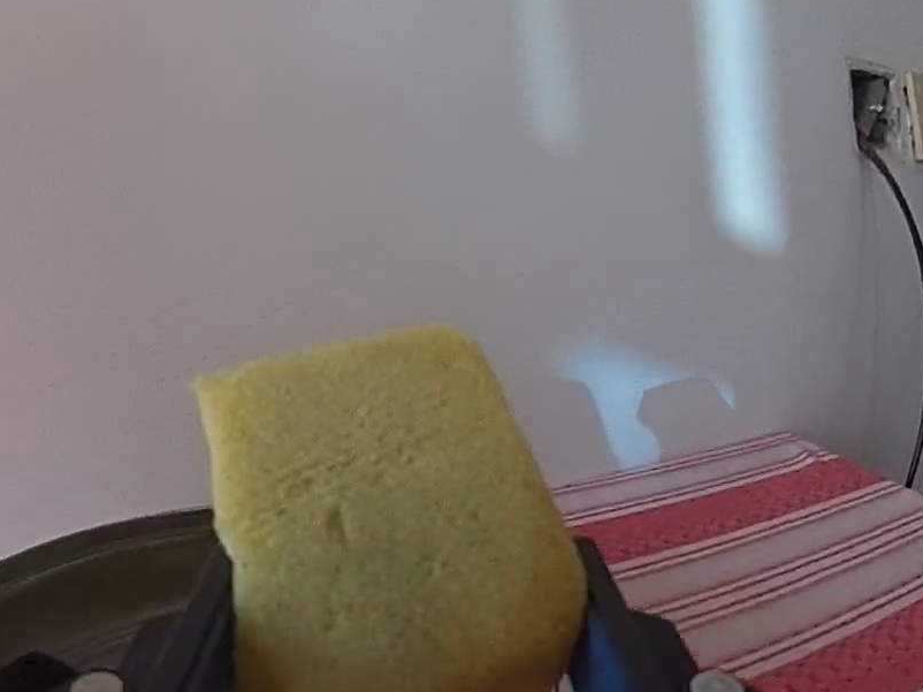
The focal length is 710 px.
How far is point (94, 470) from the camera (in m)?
0.401
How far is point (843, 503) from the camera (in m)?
0.389
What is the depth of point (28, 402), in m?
0.382
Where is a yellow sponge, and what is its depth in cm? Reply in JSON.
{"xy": [406, 562], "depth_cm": 9.8}
